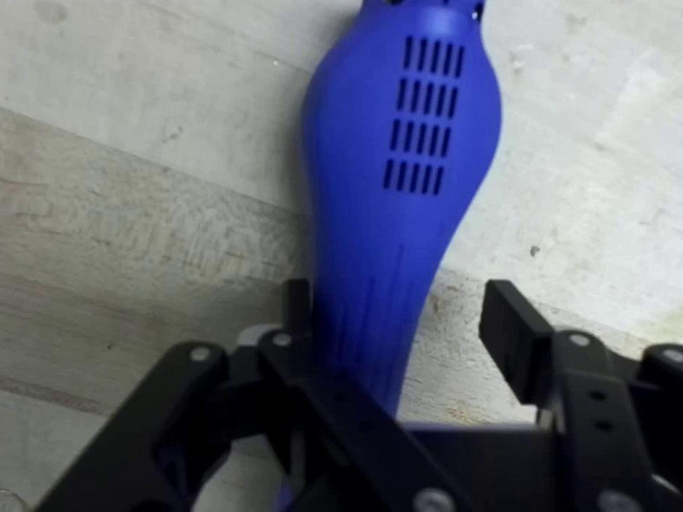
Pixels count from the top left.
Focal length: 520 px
<question>From this vantage point, how far off is pixel (457, 290) in millimetres?</question>
<answer>190</answer>
<question>In terms of distance to the camera, which is greater: the blue handle near (401, 141) or pixel (235, 188)?</question>
<answer>pixel (235, 188)</answer>
<question>Give an estimate of the distance between the blue handle near (401, 141) and pixel (76, 196). (in millimetres)</question>
<answer>103</answer>
